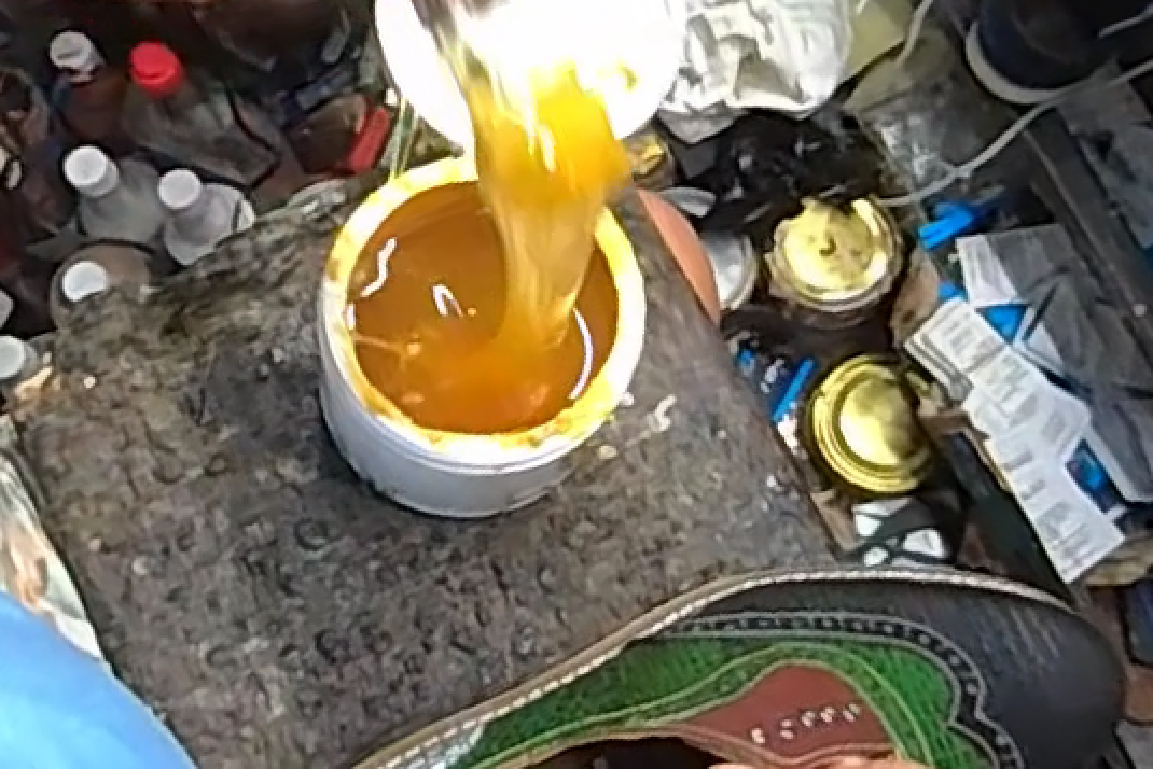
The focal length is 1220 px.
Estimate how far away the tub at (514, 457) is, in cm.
42.2
